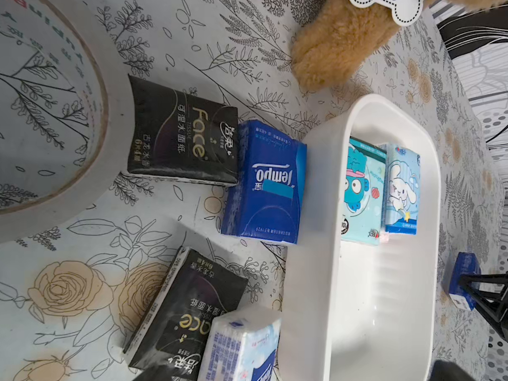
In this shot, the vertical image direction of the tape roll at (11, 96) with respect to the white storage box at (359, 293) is up.
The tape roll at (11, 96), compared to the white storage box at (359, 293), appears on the left side in the image.
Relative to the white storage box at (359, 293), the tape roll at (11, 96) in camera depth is closer.
